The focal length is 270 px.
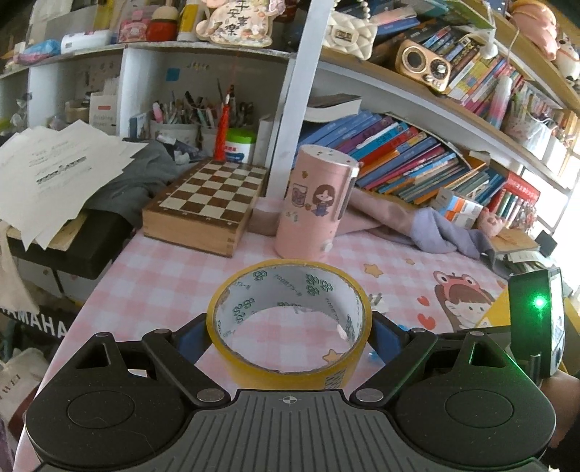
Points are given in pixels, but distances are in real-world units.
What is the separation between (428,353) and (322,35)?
1.716 ft

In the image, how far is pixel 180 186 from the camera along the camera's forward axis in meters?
0.426

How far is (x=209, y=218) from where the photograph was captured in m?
0.363

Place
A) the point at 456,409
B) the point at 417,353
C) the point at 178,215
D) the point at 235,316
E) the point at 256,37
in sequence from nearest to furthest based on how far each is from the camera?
1. the point at 456,409
2. the point at 417,353
3. the point at 235,316
4. the point at 178,215
5. the point at 256,37

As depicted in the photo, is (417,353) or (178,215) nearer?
(417,353)

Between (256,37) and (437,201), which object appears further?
(437,201)

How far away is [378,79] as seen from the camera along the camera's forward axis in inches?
19.65

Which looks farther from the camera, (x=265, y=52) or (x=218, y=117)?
(x=218, y=117)

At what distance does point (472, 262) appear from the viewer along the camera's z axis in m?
0.582

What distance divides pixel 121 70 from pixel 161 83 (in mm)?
221

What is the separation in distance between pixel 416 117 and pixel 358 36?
1.319ft

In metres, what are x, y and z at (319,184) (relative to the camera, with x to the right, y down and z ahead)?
(0.035, -0.083, 0.335)

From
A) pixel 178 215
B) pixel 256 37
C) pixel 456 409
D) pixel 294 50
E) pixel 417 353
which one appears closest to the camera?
pixel 456 409

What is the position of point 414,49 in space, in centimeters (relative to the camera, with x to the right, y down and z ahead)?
(25.1, -41.1, 39.8)

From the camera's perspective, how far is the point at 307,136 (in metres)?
0.586

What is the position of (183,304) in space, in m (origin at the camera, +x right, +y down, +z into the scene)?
(-0.126, 0.063, 0.295)

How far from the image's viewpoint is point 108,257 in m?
0.327

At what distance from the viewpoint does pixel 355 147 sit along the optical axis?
0.595 m

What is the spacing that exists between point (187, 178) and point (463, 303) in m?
0.563

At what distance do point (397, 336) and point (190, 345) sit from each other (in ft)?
0.285

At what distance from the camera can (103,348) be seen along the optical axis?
74mm

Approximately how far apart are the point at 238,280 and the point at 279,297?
3.0 centimetres

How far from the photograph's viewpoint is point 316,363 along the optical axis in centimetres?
27.5
